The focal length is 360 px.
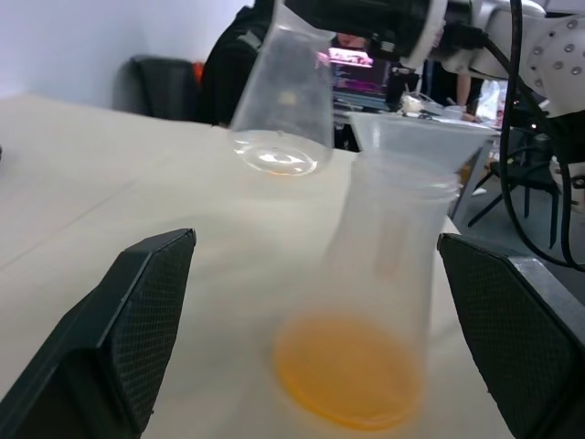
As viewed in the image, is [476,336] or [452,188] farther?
[452,188]

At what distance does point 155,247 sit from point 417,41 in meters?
0.204

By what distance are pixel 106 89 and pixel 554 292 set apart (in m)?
0.981

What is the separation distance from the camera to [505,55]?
0.241 meters

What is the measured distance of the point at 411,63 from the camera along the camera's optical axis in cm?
22.4

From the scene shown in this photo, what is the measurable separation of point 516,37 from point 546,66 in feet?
0.129

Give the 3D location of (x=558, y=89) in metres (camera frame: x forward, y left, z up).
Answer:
(0.239, -0.178, 0.089)

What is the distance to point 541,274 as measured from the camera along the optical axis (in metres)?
0.069

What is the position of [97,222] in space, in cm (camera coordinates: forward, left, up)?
(31.2, 16.9, -0.1)

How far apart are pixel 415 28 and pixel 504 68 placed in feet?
0.270

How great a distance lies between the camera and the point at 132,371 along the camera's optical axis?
63 millimetres

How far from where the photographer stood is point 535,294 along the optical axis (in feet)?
0.211

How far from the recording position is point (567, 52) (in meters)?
0.230

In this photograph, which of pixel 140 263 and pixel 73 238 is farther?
pixel 73 238

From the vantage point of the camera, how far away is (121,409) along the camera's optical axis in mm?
61

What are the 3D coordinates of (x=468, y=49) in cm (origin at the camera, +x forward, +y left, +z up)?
(24.6, -12.1, 11.8)

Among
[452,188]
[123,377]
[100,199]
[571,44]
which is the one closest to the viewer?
[123,377]

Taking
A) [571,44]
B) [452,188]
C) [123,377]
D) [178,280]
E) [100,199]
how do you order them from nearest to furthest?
1. [123,377]
2. [178,280]
3. [452,188]
4. [571,44]
5. [100,199]

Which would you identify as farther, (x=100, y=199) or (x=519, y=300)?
(x=100, y=199)

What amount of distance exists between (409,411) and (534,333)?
141 mm

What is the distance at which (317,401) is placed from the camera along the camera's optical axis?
0.590 ft

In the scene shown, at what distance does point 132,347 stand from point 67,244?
258 millimetres

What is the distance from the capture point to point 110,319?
5.9cm
